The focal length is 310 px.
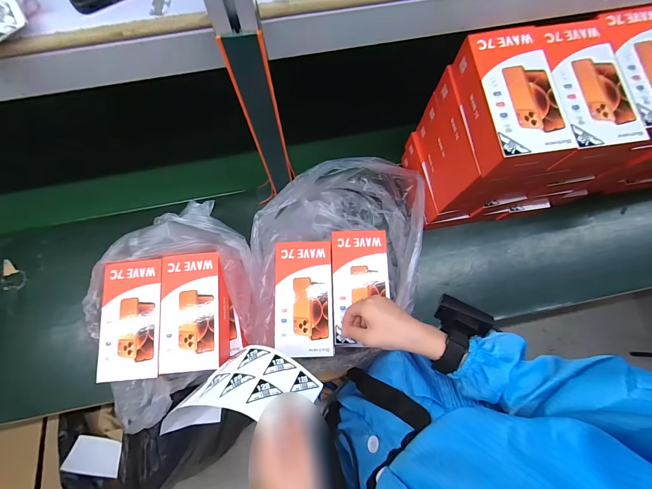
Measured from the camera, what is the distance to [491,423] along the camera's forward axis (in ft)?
0.842

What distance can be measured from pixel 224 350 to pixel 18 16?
454mm

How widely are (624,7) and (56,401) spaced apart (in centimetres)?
123.3

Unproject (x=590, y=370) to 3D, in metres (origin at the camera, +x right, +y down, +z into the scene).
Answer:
(0.295, 0.141, 0.343)

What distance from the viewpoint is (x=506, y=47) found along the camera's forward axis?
1.339ft

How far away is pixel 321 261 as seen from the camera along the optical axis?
1.657 ft

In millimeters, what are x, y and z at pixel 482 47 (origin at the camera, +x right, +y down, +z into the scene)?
(208, -261, 407)

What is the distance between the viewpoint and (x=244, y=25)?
0.287 metres

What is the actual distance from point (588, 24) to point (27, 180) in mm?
1186

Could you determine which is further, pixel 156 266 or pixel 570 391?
pixel 156 266

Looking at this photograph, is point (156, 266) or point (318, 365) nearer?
point (156, 266)

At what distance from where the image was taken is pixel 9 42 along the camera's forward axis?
29.4 cm

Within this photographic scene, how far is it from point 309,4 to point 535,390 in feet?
1.627

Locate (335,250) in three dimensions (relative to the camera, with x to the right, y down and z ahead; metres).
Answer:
(0.016, 0.009, 0.510)

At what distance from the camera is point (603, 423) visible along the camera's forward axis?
26.6 cm

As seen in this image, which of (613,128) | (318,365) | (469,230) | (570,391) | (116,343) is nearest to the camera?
(570,391)

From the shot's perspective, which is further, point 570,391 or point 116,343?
point 116,343

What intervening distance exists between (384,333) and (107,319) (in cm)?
42.8

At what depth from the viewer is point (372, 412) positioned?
0.462 m

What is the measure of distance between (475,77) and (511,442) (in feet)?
1.360

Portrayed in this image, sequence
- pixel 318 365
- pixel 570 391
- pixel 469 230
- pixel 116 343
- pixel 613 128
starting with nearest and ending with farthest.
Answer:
pixel 570 391, pixel 613 128, pixel 116 343, pixel 318 365, pixel 469 230

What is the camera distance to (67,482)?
81.4cm

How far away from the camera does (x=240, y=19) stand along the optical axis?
0.281 m
